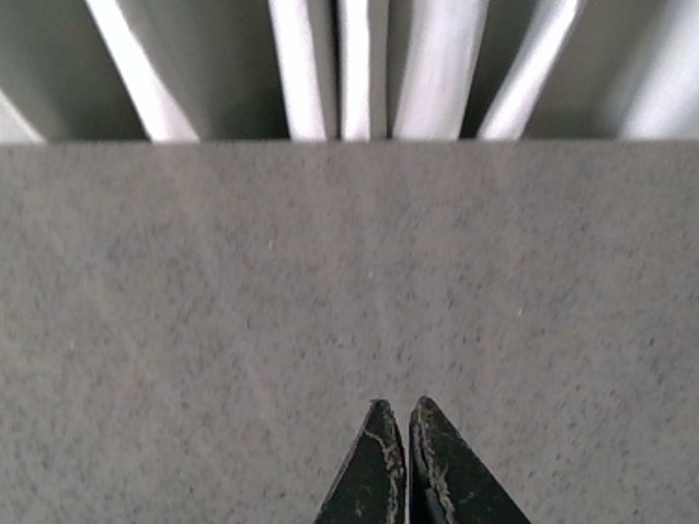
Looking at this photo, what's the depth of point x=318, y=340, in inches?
About 17 inches from the camera.

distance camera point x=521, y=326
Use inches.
Roughly 17 inches from the viewpoint.

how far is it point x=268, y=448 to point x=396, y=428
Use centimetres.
Estimated: 32 centimetres.

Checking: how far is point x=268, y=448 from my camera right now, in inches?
It's 16 inches away.

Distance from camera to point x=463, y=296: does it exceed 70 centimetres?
No

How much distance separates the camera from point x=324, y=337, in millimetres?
425 millimetres from the camera.

